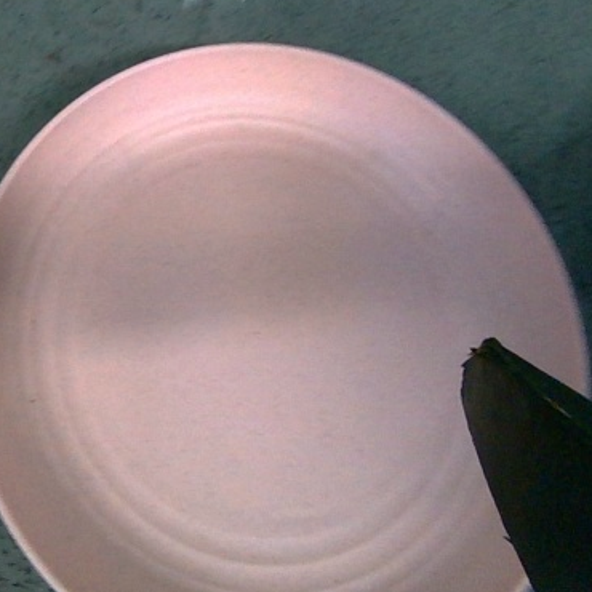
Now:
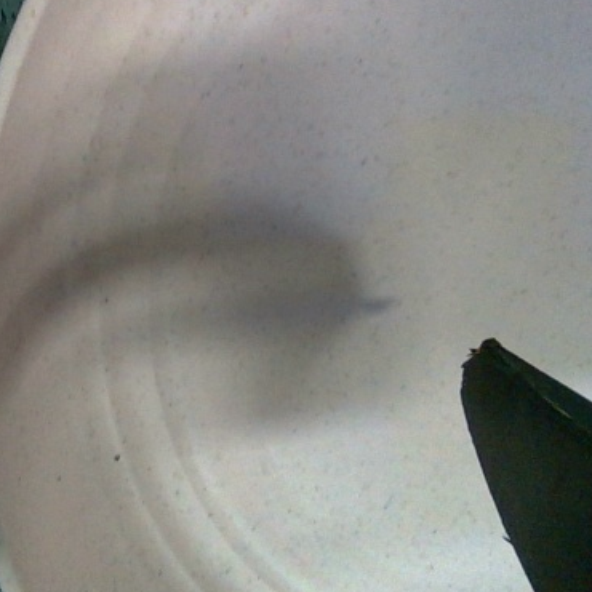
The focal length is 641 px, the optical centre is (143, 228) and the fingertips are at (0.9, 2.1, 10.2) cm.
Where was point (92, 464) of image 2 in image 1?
[18, 401]
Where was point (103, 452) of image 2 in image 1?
[24, 396]
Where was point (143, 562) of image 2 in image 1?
[42, 459]
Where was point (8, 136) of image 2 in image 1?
out of view
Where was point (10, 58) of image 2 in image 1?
out of view
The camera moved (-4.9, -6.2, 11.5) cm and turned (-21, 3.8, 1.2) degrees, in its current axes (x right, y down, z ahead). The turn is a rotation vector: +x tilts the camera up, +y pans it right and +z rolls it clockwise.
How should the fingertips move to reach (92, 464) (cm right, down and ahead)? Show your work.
Match in image 1: (18, 401)
Lens distortion: small
With the camera's turn undone = (18, 401) rotated by (21, -3.8, -1.2) degrees = (-22, 165)
Shift in y = 165 − 464 = -299 px
Pixels from centre = 165 − 228 = -63 px
Depth = (focal length × move down − pixels from centre × move ahead) / shift = (641 × (-6.2) − (-63) × 11.5) / (-299) = (-3974.2 − (-724.5)) / (-299) = -3249.7 / (-299) = 10.9 cm
Right of the camera = (x − centre x) × depth / focal length = (92 − 143) × 10.9 / 641 = -0.9 cm
Down from the camera = (y − centre y) × depth / focal length = (464 − 228) × 10.9 / 641 = 4.0 cm
From the fingertips = (right, down, depth) − fingertips = (-0.9, 4.0, 10.9) − (0.9, 2.1, 10.2) = (-1.8, 1.9, 0.7) cm
Between the fingers? no
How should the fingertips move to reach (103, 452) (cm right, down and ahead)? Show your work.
Match in image 1: (24, 396)
Lens distortion: small
With the camera's turn undone = (24, 396) rotated by (21, -3.8, -1.2) degrees = (-16, 161)
Shift in y = 161 − 452 = -291 px
Pixels from centre = 161 − 228 = -67 px
Depth = (focal length × move down − pixels from centre × move ahead) / shift = (641 × (-6.2) − (-67) × 11.5) / (-291) = (-3974.2 − (-770.5)) / (-291) = -3203.7 / (-291) = 11.0 cm
Right of the camera = (x − centre x) × depth / focal length = (103 − 143) × 11.0 / 641 = -0.7 cm
Down from the camera = (y − centre y) × depth / focal length = (452 − 228) × 11.0 / 641 = 3.8 cm
From the fingertips = (right, down, depth) − fingertips = (-0.7, 3.8, 11.0) − (0.9, 2.1, 10.2) = (-1.6, 1.7, 0.8) cm
Between the fingers? no
